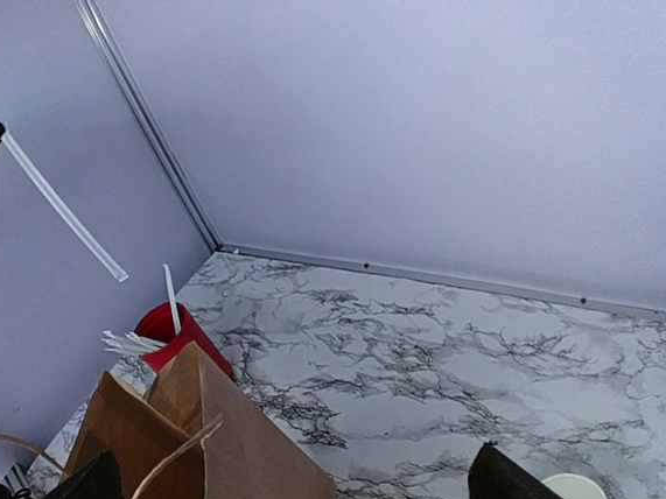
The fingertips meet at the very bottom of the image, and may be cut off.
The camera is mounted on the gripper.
Across and up/down, how far is the white circle from where the TCP is pointing? A rough figure will do. Answer: 261mm right, 205mm down
Horizontal and vertical move so the jaws point at the bag at (244, 496)? A rough figure will do. Answer: 32mm left, 141mm down
Teleop check — nudging the hand 200mm forward, would it still be short of the white circle? Answer: Nope
remaining TCP advance to the bag at (244, 496)? A rough figure will do. Answer: ~86mm
